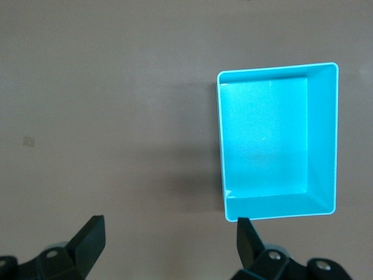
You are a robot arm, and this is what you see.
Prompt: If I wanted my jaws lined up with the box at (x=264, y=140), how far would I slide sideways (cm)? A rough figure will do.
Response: Just about 21 centimetres to the right.

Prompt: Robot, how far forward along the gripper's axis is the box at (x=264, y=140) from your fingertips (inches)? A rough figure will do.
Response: 16 inches forward.

